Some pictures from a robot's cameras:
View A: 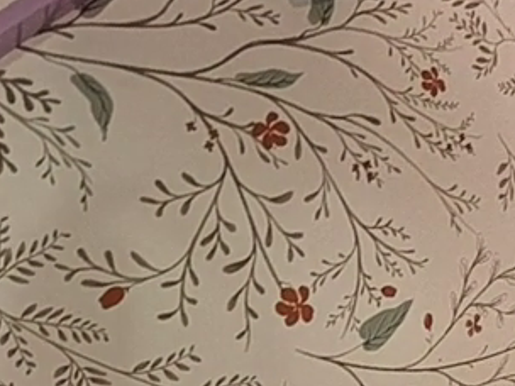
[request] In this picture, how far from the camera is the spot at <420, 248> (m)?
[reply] roughly 0.274 m
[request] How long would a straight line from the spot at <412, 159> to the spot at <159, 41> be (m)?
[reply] roughly 0.129 m
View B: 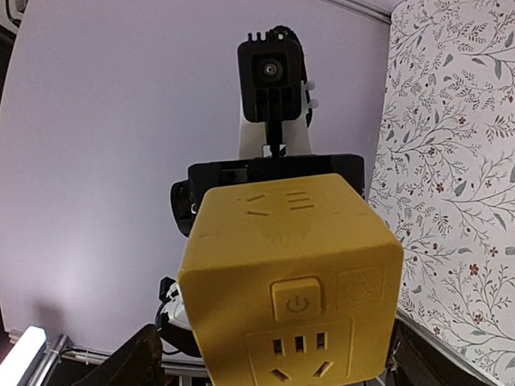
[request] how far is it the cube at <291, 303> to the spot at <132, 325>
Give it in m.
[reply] roughly 0.772 m
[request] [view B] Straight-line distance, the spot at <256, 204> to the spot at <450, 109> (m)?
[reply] roughly 0.527 m
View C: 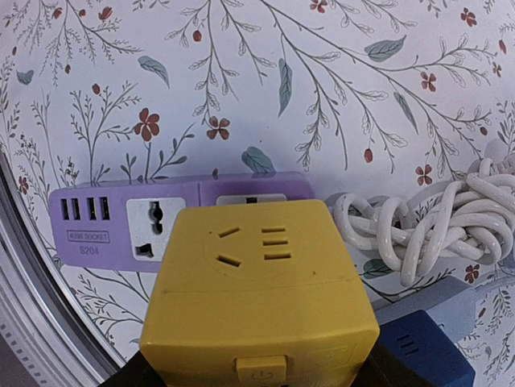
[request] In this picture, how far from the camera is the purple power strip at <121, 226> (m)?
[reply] roughly 0.135 m
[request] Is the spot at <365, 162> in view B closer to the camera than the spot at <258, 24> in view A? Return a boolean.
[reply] false
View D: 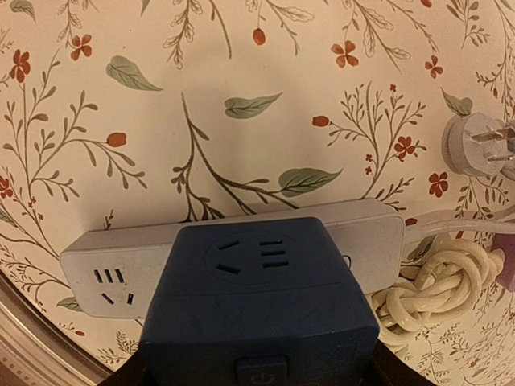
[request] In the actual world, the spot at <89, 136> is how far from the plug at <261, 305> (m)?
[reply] roughly 0.119 m
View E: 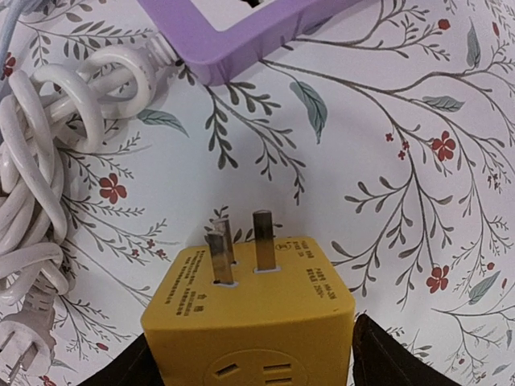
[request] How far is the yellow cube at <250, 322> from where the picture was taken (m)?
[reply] roughly 0.063 m
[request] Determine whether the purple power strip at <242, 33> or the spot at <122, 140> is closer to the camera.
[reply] the purple power strip at <242, 33>
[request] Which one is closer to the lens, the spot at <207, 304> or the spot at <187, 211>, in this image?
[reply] the spot at <207, 304>
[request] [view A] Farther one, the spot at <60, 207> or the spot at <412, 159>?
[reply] the spot at <412, 159>
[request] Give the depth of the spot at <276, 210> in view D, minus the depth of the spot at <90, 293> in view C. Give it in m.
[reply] -0.036 m
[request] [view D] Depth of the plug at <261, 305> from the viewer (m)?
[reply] roughly 0.063 m
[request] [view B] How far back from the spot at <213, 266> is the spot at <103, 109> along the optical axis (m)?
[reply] roughly 0.540 m
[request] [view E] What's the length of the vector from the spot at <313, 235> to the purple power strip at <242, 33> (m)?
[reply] roughly 0.088 m
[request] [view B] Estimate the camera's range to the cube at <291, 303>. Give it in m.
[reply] roughly 0.075 m
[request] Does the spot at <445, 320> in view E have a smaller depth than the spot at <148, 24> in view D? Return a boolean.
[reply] false
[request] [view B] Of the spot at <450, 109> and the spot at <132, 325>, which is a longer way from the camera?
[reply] the spot at <132, 325>
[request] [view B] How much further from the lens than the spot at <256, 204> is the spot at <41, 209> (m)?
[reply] roughly 0.509 m
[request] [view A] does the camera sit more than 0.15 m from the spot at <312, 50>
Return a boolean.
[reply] true
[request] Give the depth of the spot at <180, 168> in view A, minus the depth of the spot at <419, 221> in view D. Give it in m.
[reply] 0.082 m
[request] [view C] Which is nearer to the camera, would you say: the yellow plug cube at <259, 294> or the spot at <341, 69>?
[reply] the yellow plug cube at <259, 294>
